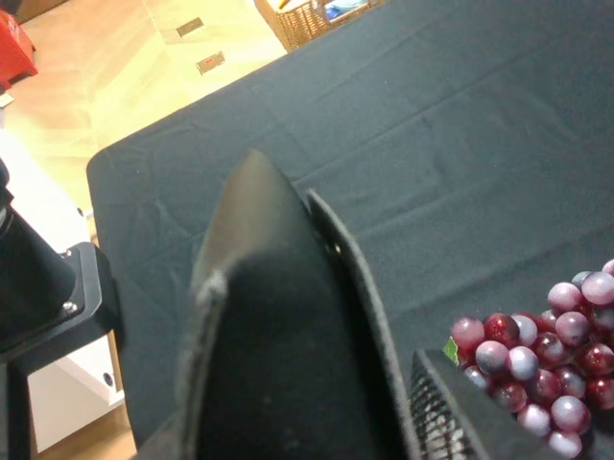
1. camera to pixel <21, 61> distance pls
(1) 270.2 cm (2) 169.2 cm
(1)
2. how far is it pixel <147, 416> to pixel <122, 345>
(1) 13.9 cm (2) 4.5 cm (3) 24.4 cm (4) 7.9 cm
(4)
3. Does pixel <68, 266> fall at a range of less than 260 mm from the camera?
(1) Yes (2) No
(2)
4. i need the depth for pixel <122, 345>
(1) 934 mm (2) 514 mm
(2)
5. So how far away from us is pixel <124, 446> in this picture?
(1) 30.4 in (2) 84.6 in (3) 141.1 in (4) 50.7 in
(4)
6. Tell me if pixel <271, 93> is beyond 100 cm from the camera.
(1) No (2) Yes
(1)
